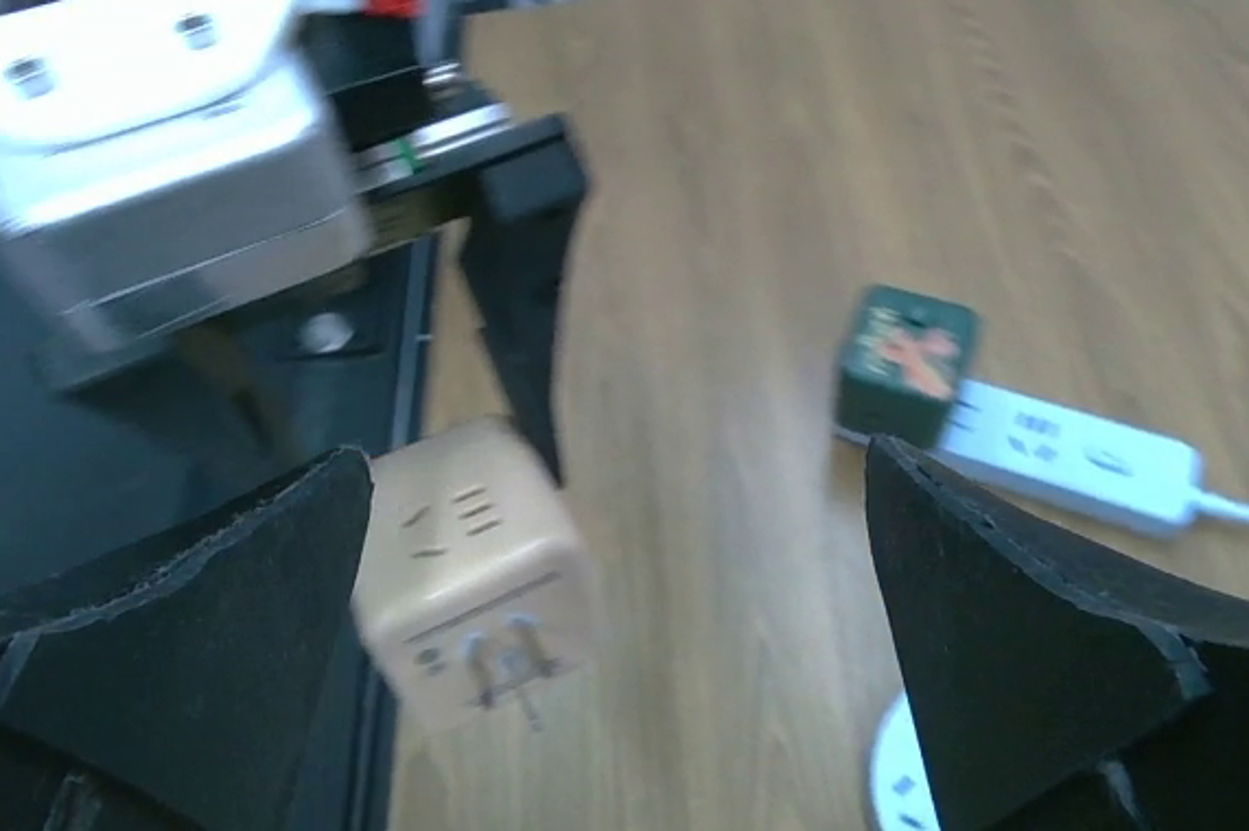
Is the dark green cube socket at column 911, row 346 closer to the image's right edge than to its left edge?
yes

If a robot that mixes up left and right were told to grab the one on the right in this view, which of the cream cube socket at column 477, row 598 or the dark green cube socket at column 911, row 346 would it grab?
the cream cube socket

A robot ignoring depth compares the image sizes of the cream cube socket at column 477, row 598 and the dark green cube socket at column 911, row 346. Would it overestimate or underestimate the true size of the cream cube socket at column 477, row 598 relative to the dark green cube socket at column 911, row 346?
overestimate

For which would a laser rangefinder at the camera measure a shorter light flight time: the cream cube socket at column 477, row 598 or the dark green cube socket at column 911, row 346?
the cream cube socket

